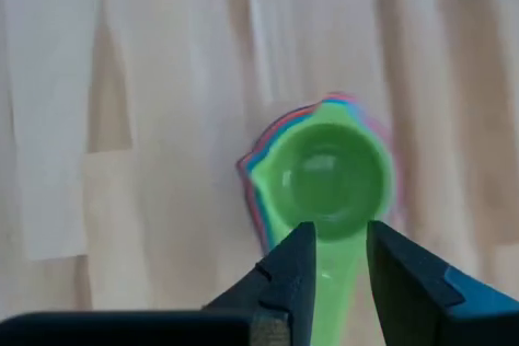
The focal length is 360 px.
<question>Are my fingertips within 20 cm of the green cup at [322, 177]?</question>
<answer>yes</answer>
